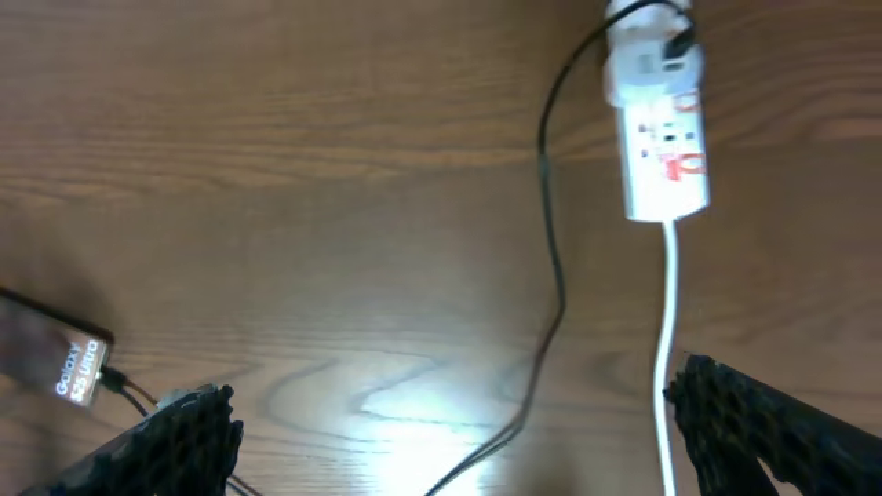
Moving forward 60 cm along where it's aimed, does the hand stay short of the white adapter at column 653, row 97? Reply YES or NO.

NO

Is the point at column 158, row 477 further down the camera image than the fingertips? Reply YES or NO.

YES

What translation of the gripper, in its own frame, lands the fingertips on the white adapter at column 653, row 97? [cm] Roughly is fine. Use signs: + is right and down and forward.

(18, -3, 32)

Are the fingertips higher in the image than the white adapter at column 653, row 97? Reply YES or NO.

NO

